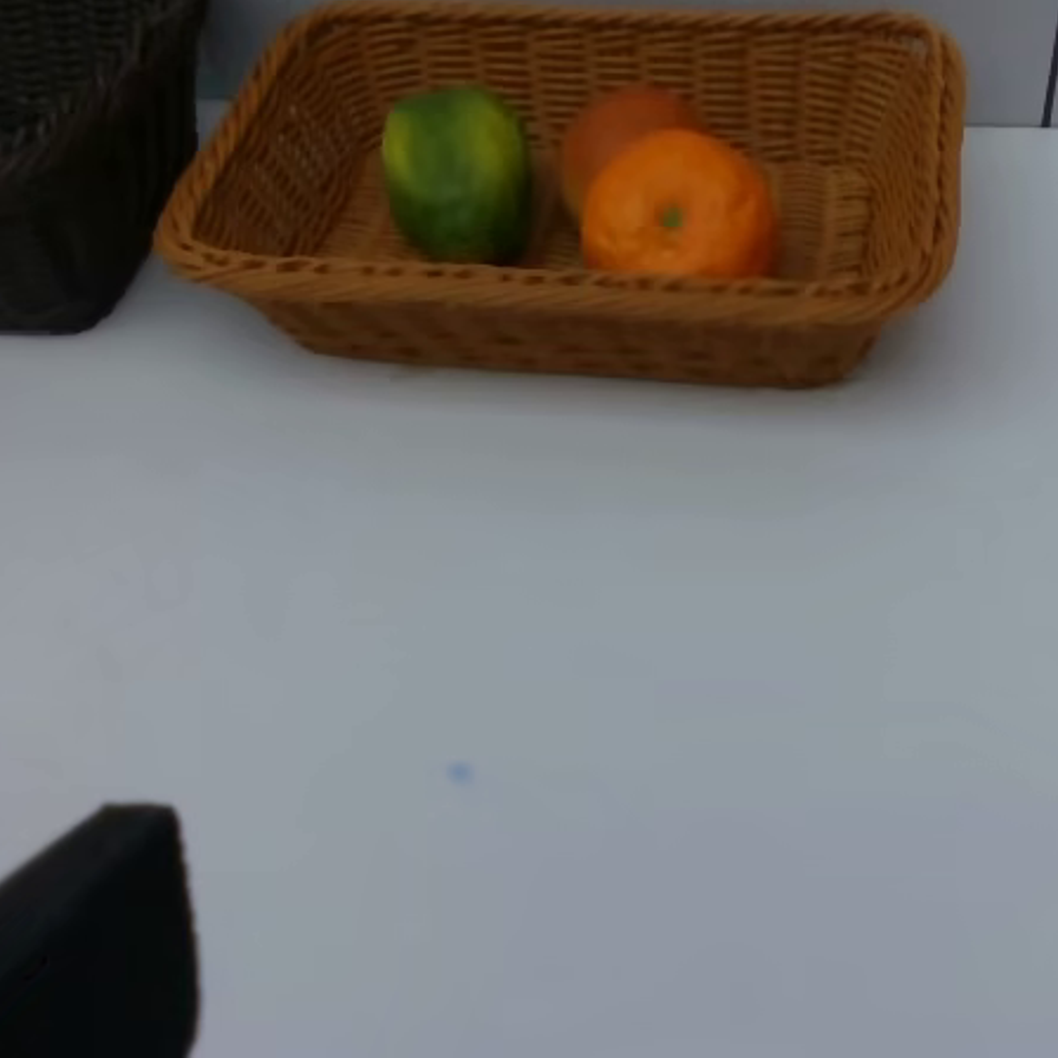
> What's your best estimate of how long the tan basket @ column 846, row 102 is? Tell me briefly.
29.5 cm or so.
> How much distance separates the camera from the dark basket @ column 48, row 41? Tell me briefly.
Roughly 68.2 cm.
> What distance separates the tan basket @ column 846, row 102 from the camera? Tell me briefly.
62.4 cm or so.
